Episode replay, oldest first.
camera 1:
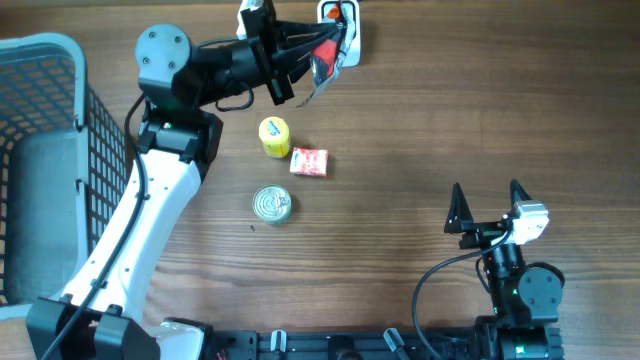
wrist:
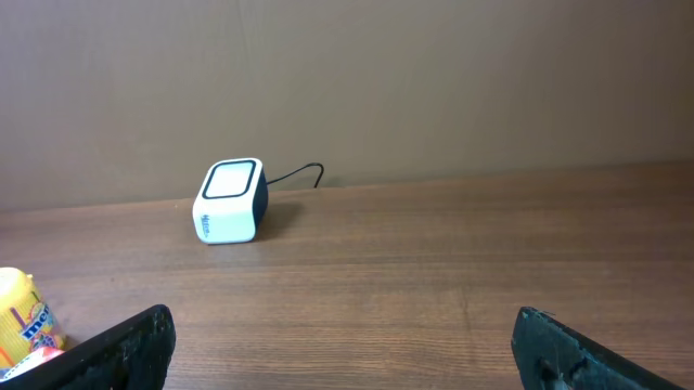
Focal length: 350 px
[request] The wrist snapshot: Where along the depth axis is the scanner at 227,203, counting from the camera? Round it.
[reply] I'd say 49 cm.
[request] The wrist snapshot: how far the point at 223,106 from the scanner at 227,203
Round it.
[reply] Best guess: 21 cm.
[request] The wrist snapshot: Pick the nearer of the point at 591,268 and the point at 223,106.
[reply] Pretty sure it's the point at 591,268.
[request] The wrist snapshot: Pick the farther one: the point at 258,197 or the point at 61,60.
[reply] It's the point at 61,60.
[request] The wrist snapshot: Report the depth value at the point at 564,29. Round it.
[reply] Approximately 52 cm.
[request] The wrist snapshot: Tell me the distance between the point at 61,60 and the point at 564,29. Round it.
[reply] I get 83 cm.
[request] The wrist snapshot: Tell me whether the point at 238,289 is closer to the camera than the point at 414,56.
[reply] yes
